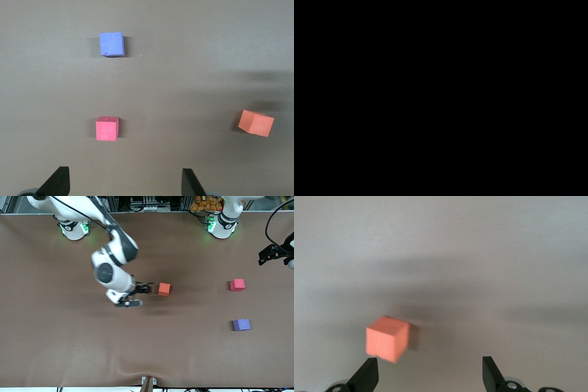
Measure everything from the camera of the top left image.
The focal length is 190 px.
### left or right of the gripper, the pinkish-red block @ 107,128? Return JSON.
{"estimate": "left"}

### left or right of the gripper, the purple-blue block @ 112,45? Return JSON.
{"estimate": "left"}

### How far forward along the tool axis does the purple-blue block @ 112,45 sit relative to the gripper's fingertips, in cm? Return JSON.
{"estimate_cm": 37.5}

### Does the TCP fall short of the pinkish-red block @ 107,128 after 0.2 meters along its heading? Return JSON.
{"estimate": true}

